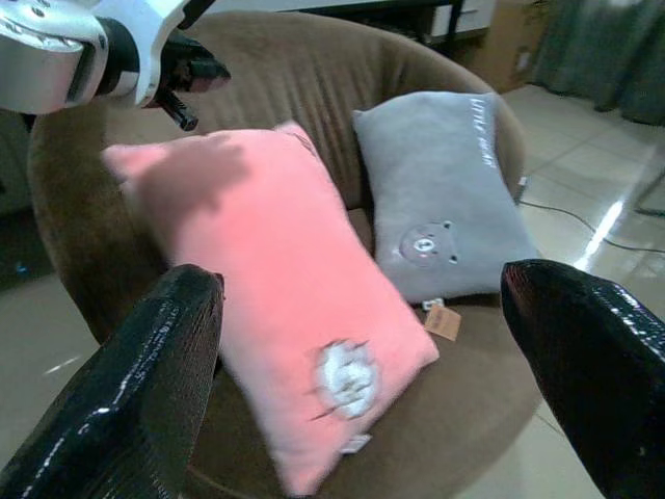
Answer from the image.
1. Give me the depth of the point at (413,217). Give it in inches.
I'd say 24.4 inches.
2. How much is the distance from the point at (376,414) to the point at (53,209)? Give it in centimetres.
They're about 40.2 centimetres apart.
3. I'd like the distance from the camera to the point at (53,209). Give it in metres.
Roughly 0.436 metres from the viewpoint.
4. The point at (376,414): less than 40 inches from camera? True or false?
true
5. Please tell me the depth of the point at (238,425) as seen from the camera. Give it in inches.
19.6 inches from the camera.
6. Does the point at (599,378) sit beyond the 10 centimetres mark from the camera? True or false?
false
